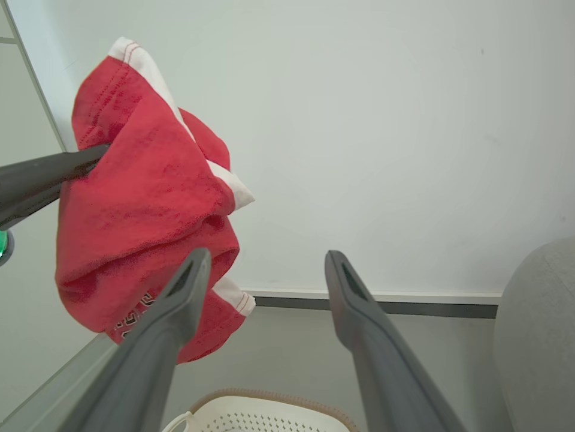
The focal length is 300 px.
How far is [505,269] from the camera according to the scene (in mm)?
675

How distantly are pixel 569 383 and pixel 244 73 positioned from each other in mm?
734

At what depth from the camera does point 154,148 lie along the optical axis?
0.578ft

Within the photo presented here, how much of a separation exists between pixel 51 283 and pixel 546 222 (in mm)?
1189

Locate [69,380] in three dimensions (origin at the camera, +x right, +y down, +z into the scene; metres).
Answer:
(-0.618, 0.465, 0.745)

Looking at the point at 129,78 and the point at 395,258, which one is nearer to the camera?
the point at 129,78

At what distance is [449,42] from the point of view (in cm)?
55.4

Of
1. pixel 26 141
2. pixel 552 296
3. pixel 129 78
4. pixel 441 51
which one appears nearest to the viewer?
pixel 129 78

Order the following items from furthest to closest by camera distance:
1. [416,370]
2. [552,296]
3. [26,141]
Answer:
[26,141] > [552,296] > [416,370]

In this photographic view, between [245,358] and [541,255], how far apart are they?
0.668 metres

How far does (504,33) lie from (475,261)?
1.491 feet

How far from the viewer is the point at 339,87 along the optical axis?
0.637 m

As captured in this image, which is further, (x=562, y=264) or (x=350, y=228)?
(x=350, y=228)

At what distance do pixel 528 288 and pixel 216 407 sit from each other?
1.678 feet

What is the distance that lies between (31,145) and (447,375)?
1076 millimetres

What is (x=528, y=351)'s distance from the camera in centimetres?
34.4

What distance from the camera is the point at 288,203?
77.4cm

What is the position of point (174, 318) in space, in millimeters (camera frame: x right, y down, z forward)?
(-31, 28, 78)

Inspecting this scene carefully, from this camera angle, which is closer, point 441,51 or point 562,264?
point 562,264

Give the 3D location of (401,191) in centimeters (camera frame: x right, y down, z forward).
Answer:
(25.4, -5.4, 67.9)

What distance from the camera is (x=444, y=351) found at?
65.0 centimetres

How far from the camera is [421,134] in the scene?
62.3cm

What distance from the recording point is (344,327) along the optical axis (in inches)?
3.27
